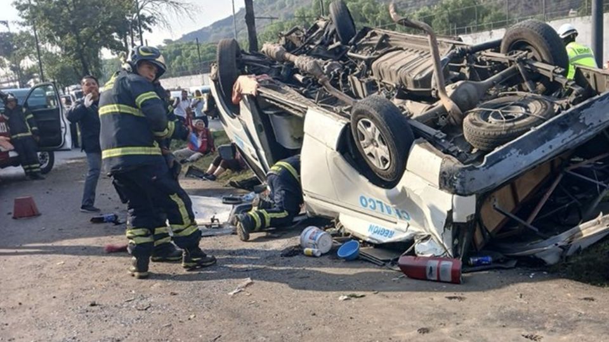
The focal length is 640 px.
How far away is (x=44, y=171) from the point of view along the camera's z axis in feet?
38.4

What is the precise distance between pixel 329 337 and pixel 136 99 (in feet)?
7.98

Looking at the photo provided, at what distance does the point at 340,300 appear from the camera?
3.94 m

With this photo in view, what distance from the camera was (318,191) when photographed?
5418 millimetres

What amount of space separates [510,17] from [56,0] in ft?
54.9

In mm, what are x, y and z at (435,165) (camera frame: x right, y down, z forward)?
(826, -34, 4059)

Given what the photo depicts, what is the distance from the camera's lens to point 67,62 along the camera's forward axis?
84.7 feet

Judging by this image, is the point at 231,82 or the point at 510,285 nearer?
the point at 510,285

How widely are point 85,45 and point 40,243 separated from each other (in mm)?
18982

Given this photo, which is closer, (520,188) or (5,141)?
(520,188)

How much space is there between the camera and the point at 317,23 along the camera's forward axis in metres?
7.61

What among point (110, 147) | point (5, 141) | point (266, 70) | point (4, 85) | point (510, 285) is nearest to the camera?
point (510, 285)

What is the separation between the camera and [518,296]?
12.2 ft

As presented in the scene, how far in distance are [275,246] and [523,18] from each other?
2117cm

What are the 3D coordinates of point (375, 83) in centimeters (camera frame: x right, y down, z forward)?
(64, -78, 578)

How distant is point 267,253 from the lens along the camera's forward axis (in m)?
5.20

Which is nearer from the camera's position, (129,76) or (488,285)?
(488,285)

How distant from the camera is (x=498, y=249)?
14.6 feet

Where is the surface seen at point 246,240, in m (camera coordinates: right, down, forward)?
(-0.51, 0.61, 5.62)

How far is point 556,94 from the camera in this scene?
477cm

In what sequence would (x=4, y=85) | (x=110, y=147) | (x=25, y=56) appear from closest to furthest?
(x=110, y=147) → (x=25, y=56) → (x=4, y=85)

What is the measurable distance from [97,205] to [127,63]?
3505 mm

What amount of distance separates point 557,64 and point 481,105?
933mm
